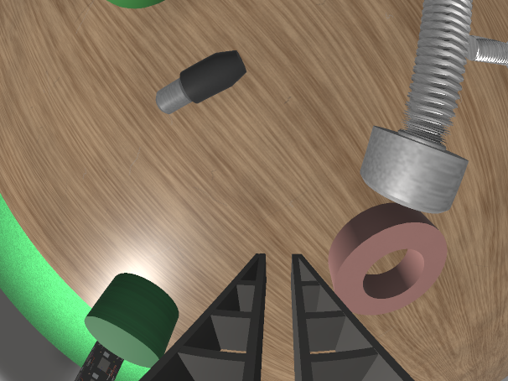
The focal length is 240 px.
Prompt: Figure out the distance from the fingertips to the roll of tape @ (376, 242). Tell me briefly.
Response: roughly 0.042m

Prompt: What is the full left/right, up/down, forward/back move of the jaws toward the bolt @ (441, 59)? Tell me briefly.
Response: To get to the bolt @ (441, 59): 0.052m right, 0.083m up and 0.012m back.

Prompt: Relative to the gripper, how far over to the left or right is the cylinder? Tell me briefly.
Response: It's 0.079m left.

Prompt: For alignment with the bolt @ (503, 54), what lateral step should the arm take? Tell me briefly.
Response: 0.102m right.

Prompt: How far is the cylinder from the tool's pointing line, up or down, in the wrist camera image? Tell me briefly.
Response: Roughly 0.038m down.

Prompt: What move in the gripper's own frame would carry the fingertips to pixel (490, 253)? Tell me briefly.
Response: 0.152m right, 0.022m down and 0.017m forward from the fingertips.

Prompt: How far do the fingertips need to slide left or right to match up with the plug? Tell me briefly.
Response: Should be 0.026m left.

